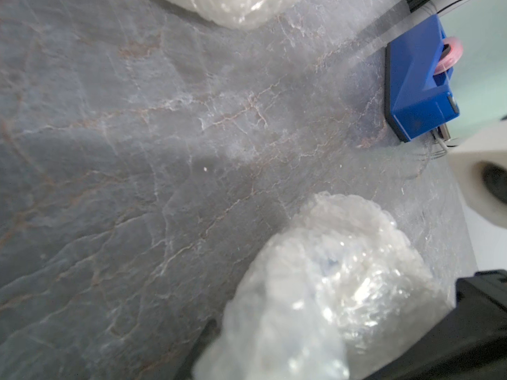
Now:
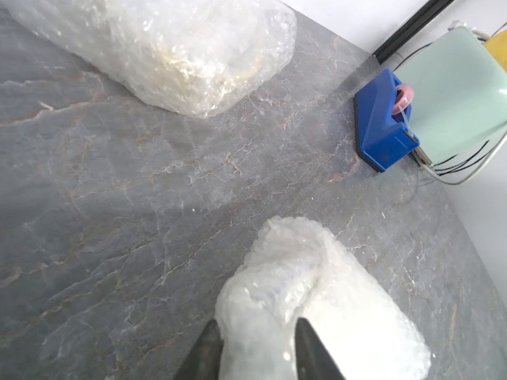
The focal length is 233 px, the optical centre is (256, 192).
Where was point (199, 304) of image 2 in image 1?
[211, 300]
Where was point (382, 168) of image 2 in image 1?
[408, 138]
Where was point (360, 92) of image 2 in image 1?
[394, 42]
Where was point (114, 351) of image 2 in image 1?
[91, 377]
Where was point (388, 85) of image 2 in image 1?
[434, 36]
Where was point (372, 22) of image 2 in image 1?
out of view
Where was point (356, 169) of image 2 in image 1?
[383, 135]
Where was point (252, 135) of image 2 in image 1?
[281, 73]
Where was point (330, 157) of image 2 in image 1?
[360, 117]
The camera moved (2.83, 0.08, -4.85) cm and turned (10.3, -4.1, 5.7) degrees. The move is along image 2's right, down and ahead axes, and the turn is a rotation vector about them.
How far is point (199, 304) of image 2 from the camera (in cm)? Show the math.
Same point in image 1: (211, 300)
Lens distortion: small, but non-square pixels can throw off triangulation
Estimated depth ≈ 14.8 cm
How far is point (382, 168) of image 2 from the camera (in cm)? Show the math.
Same point in image 1: (408, 138)
Lens distortion: small
With the camera's turn undone = (408, 138) rotated by (-10.3, 4.1, -5.7) degrees = (423, 163)
Shift in x = 423 − 382 = 41 px
Pixels from centre = 423 − 256 = 167 px
Depth = (focal length × move right − pixels from centre × move ahead) ÷ shift = (233 × 2.83 − 167 × (-4.85)) ÷ 41 = (659.39 − (-809.95)) ÷ 41 = 1469.34 ÷ 41 = 35.8 cm
